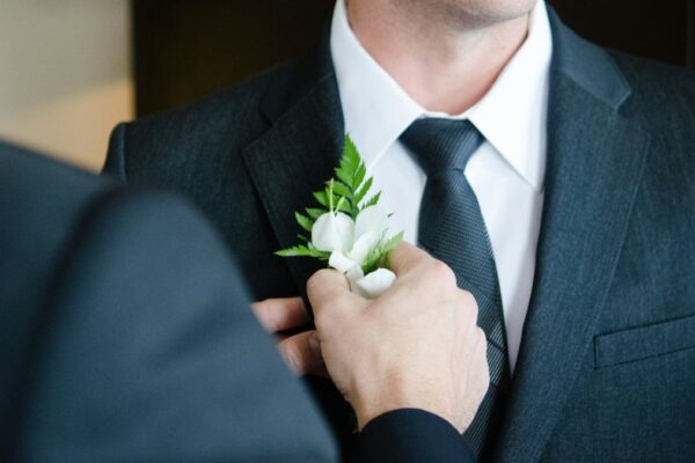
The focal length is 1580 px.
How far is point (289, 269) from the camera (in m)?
1.065
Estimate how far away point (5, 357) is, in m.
0.549
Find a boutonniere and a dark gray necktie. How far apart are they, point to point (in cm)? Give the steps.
Boutonniere: pixel (349, 228), depth ≈ 96.5 cm
Dark gray necktie: pixel (461, 247), depth ≈ 102.7 cm
Gap across the image ≈ 7.4 cm
Depth gap = 102.7 - 96.5 = 6.2 cm
Total distance = √(gap across the image² + depth gap²) = √(7.4² + 6.2²) = 9.7 cm
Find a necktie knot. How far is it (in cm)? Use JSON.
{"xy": [441, 144], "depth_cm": 106.7}
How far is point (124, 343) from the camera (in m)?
0.549
